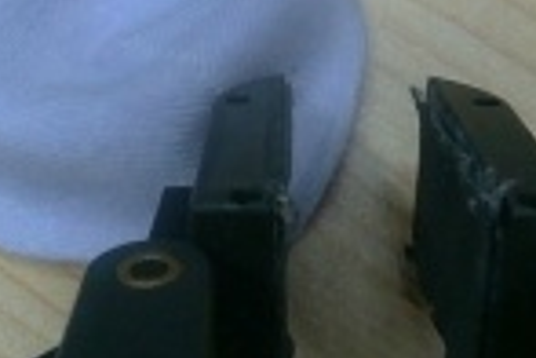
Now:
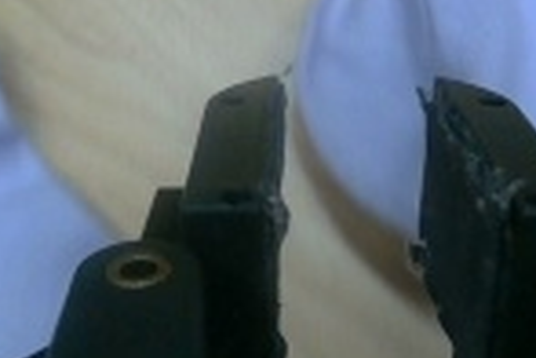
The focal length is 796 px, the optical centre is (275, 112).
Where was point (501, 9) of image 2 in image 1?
out of view
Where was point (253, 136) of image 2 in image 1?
on the gripper
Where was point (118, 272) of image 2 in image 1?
on the gripper
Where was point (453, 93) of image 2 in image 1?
on the gripper
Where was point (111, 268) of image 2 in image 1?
on the gripper
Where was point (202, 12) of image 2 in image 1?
out of view
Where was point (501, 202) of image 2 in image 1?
on the gripper
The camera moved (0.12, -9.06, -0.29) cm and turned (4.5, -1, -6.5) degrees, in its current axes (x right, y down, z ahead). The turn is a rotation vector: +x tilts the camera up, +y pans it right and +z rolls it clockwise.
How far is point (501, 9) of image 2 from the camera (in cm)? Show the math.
Same point in image 1: out of view, so can't triangulate
Depth by eye ≈ 16.0 cm
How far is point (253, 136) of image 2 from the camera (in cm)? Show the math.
Same point in image 1: it moves with the camera, so can't triangulate
Depth by eye ≈ 9.0 cm
